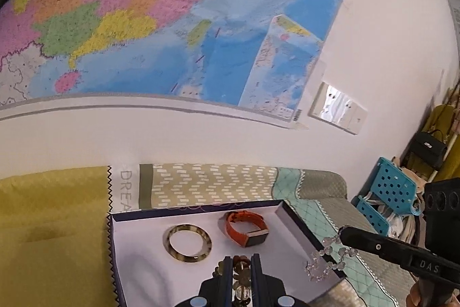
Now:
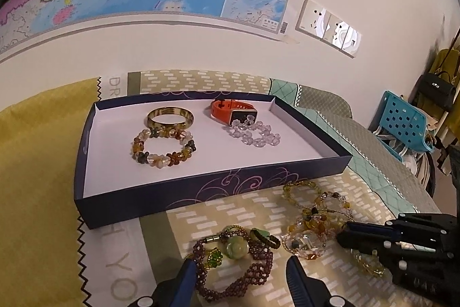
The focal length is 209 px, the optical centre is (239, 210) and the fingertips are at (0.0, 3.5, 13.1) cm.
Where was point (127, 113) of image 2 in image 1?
[144, 225]
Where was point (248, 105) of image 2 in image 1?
[259, 218]
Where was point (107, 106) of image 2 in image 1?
[125, 218]
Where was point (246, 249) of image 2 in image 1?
out of view
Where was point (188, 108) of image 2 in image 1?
[205, 225]
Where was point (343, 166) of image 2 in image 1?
[336, 284]
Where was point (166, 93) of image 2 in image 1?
[183, 208]
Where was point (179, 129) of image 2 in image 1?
[199, 260]
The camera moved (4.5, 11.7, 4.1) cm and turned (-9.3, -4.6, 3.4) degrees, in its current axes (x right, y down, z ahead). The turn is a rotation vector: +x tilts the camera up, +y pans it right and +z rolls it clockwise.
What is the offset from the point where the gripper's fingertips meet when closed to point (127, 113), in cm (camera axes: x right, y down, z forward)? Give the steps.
Match in image 1: (144, 225)
Lens distortion: too large to triangulate
Depth ~ 22.7 cm
Right of the camera ~ -15.0 cm
Down from the camera ~ -12.9 cm
Offset = (right, down, depth) - fingertips = (-15.0, -12.9, 22.7) - (0.0, 3.5, 13.1) = (-15.0, -16.4, 9.6) cm
Would the fingertips close on that exact spot? no
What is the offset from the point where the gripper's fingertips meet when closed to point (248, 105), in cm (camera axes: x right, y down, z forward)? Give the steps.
Match in image 1: (259, 218)
Lens distortion: too large to triangulate
Depth ~ 29.6 cm
Right of the camera ~ 1.3 cm
Down from the camera ~ -16.4 cm
Offset = (right, down, depth) - fingertips = (1.3, -16.4, 29.6) - (0.0, 3.5, 13.1) = (1.3, -19.9, 16.5) cm
Would the fingertips close on that exact spot? no
